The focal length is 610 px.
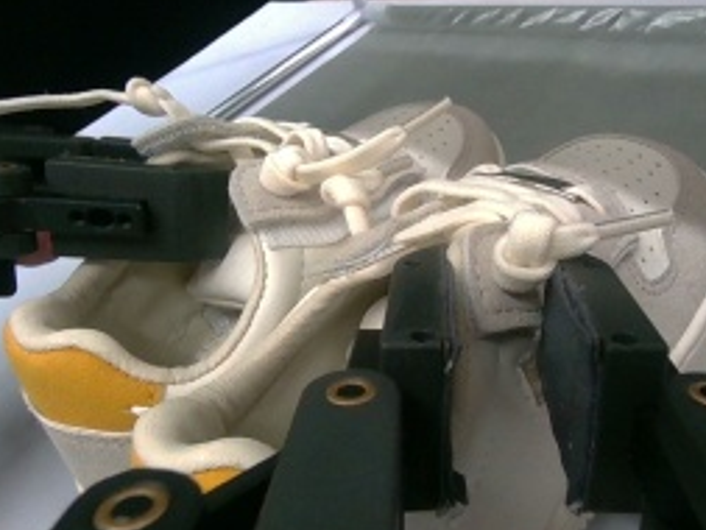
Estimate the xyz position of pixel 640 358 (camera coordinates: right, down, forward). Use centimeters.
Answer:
(3.4, 1.1, 6.7)

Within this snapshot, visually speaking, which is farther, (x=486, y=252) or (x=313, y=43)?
(x=313, y=43)

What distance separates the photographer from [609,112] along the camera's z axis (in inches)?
10.40

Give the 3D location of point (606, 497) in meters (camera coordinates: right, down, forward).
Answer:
(0.032, 0.030, 0.073)

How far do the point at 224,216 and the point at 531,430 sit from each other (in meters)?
0.092

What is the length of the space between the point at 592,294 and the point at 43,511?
0.201 metres

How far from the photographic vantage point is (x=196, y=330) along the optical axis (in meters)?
0.168

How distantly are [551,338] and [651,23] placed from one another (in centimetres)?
29.0

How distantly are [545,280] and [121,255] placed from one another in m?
0.098

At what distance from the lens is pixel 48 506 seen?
0.693 ft

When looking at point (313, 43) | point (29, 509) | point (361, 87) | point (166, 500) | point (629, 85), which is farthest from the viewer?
point (313, 43)

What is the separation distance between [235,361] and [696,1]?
31.8cm

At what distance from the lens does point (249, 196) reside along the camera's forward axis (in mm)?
133

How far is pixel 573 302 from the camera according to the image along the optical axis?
0.265 feet

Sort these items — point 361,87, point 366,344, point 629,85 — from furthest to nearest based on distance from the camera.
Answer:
1. point 361,87
2. point 629,85
3. point 366,344

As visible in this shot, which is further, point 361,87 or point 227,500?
point 361,87

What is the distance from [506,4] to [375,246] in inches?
12.97

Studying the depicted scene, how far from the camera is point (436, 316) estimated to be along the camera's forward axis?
80 mm

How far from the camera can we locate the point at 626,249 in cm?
12.5

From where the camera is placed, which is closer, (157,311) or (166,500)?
(166,500)

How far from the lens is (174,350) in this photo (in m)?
0.164

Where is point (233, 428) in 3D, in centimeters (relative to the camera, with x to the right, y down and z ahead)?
(-2.1, 2.9, 11.1)

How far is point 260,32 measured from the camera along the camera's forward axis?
1.689 ft
